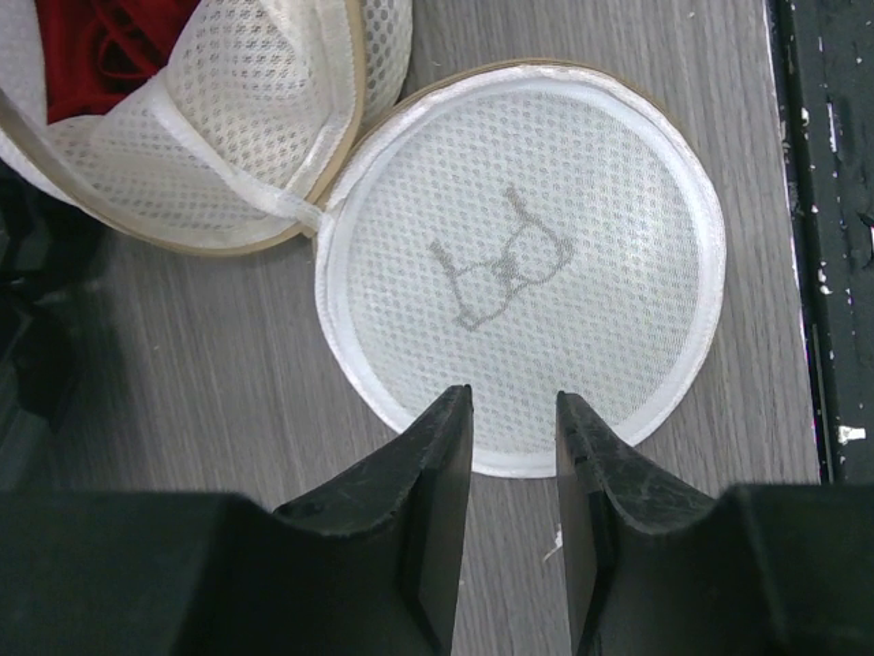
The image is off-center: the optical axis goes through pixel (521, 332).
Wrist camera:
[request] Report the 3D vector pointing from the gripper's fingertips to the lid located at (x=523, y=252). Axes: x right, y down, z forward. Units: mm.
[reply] (4, -49, 85)
